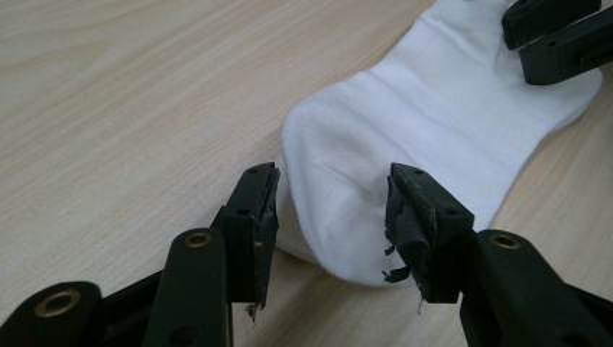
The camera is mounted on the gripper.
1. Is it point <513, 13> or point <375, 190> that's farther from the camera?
point <513, 13>
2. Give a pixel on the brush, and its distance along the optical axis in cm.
No brush in view, so I can't say.
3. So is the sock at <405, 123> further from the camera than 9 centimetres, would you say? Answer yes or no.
yes
